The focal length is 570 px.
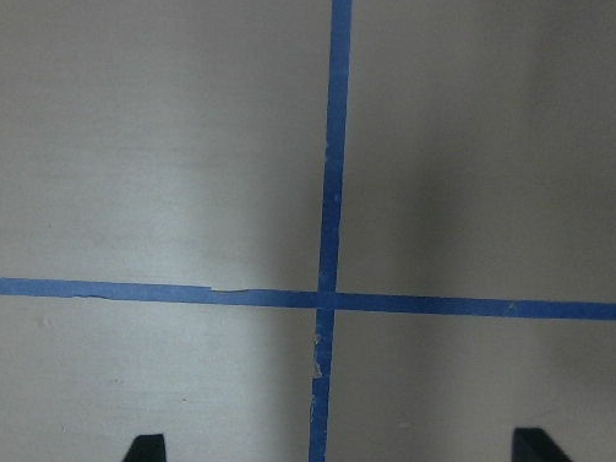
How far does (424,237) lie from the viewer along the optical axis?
0.307 metres

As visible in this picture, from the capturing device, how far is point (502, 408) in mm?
328

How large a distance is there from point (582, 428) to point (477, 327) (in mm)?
89

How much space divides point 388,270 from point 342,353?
0.055m

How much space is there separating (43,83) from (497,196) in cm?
24.4

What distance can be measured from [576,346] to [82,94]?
299mm

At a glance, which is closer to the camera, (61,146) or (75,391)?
(61,146)

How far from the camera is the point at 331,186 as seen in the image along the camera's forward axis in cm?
30.2

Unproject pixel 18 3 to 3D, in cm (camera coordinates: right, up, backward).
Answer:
(-14.5, 11.5, -28.2)

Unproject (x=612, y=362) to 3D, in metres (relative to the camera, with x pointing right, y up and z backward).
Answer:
(0.171, -0.074, -0.322)

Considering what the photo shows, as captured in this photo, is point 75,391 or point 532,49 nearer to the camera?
point 532,49

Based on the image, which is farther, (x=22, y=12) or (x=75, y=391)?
(x=75, y=391)

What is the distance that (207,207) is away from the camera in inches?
11.95

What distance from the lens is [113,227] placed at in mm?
305

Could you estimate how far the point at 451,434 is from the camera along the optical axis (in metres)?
0.331

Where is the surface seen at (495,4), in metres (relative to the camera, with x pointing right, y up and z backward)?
(0.092, 0.111, -0.283)

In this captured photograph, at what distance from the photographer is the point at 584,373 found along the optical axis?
0.323 m

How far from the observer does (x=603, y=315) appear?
316mm

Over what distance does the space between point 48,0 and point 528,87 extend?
245mm

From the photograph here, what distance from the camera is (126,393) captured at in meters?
0.325

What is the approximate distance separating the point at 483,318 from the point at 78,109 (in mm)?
244
